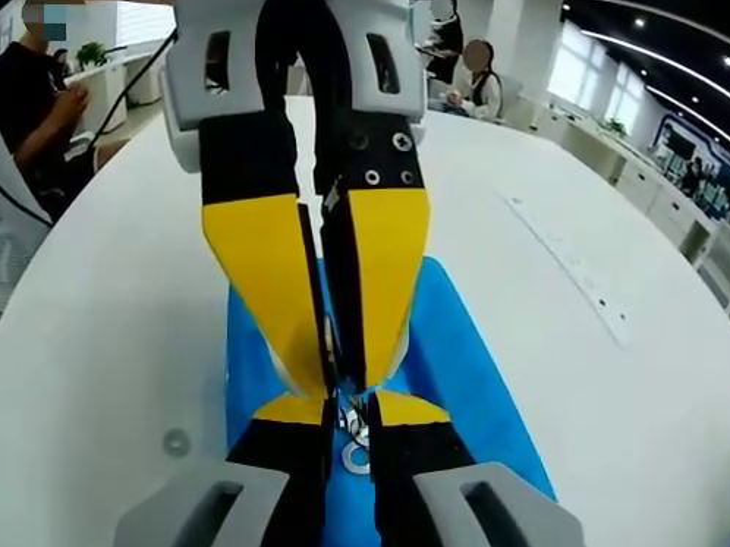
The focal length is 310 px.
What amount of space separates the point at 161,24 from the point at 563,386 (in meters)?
4.97

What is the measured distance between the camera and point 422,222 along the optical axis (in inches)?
2.85

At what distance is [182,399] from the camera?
144mm

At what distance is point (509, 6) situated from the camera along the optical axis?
2.56 metres

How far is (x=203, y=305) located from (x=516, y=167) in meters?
0.58

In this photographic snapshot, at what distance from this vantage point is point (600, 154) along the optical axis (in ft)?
7.25

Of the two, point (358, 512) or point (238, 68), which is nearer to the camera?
point (238, 68)

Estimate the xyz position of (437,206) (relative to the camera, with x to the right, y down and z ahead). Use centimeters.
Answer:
(8.6, -7.9, 35.4)

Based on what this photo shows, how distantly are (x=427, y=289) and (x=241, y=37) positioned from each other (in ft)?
0.54

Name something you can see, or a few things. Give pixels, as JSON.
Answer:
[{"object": "tweezers", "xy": [324, 304]}]

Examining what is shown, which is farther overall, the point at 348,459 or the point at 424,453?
the point at 348,459

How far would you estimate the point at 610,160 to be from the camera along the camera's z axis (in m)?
2.19

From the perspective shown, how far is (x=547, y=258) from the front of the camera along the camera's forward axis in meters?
0.32

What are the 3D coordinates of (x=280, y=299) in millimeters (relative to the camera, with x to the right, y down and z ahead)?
(-17, 6, 63)

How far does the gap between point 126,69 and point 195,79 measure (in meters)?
4.20

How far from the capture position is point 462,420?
0.15m

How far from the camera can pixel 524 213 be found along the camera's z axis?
39.0cm

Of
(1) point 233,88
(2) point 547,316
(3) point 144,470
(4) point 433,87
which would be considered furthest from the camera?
(4) point 433,87
